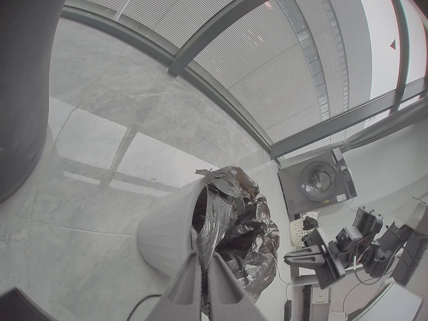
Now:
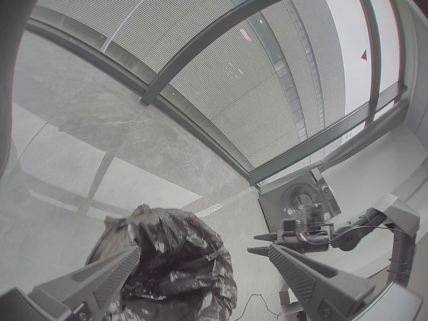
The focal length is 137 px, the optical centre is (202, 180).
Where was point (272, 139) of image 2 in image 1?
[296, 114]
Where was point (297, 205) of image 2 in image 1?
[315, 182]
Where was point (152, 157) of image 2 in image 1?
[186, 129]
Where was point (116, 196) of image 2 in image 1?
[159, 165]
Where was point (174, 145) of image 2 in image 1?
[204, 117]
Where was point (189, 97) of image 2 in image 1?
[216, 68]
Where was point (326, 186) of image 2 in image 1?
[345, 167]
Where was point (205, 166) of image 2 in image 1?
[231, 138]
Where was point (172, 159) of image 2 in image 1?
[203, 130]
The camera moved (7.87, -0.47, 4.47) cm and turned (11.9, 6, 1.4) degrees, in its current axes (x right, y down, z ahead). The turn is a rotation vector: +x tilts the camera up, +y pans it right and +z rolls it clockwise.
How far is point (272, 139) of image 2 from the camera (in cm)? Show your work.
Same point in image 1: (296, 114)
Lens distortion: too large to triangulate
Depth ≈ 126.5 cm
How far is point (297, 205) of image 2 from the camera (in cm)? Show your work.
Same point in image 1: (315, 182)
Lens distortion: too large to triangulate
Depth ≈ 136.8 cm
